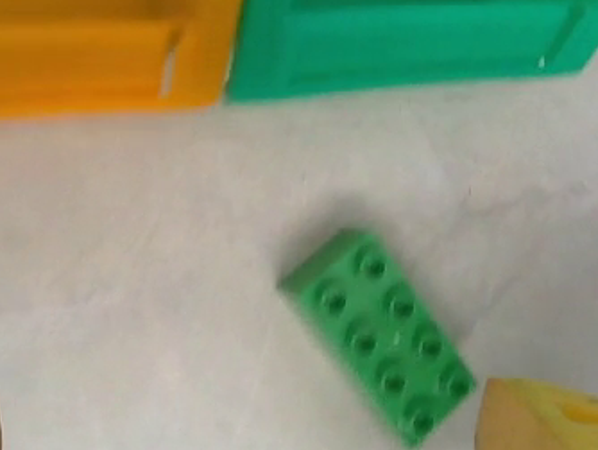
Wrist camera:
left or right to line up w/ the small green studded plastic brick seen at x=353, y=293? right
How far is the small green studded plastic brick seen at x=353, y=293 beyond where the jaws currently end, along the gripper axis? Measure in m. about 0.105 meters
